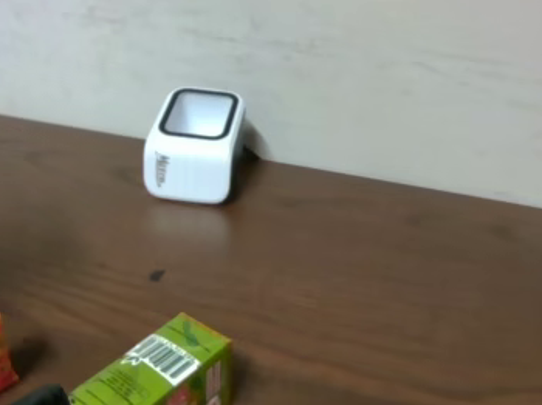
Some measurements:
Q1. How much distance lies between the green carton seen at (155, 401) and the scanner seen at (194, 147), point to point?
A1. 30.2 centimetres

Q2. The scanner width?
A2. 8.9 centimetres

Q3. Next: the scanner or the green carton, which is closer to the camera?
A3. The green carton

